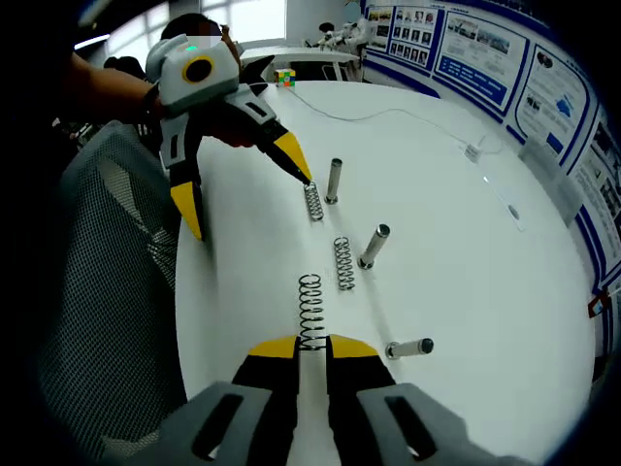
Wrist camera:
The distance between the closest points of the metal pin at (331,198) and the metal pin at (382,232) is 7.7 cm.
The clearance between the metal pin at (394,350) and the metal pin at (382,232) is 7.6 cm.
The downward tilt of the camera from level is 56 deg.
